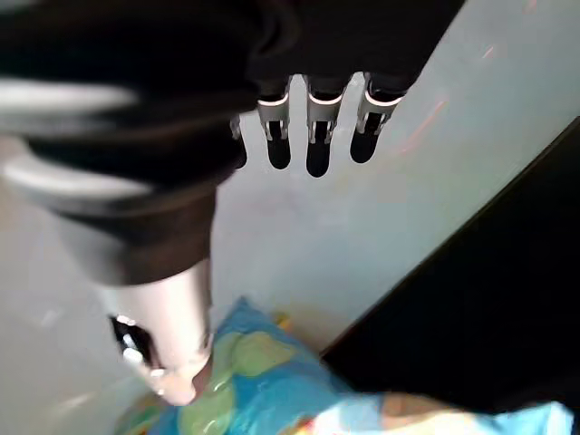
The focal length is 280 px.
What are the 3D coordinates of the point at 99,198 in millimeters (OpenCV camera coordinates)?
(-30, -6, 48)

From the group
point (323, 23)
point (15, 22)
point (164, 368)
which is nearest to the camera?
point (15, 22)

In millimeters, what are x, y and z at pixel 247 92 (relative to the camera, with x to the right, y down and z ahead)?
(-6, -27, 56)

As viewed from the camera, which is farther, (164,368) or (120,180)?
(164,368)

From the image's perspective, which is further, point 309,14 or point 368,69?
point 368,69

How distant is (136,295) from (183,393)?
0.046 metres

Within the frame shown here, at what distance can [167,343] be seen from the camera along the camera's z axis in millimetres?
77

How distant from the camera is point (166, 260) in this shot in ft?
0.203

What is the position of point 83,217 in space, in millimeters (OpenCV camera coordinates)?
(-34, -3, 51)

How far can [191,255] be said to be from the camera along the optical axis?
2.60 inches

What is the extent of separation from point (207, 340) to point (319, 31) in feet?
0.287

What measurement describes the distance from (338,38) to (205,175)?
4.3 centimetres

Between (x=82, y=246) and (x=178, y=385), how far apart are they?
5.6cm

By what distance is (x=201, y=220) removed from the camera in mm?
63

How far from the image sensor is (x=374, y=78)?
0.104 m

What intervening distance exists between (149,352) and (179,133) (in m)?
0.059

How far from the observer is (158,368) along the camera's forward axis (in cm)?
8.1

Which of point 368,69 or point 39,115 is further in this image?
point 368,69

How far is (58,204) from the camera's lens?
49mm

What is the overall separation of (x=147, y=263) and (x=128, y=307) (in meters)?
0.015

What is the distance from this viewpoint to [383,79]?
101mm

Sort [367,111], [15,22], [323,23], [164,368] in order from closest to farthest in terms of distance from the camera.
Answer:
[15,22]
[323,23]
[164,368]
[367,111]

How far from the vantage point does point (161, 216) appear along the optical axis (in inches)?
2.17
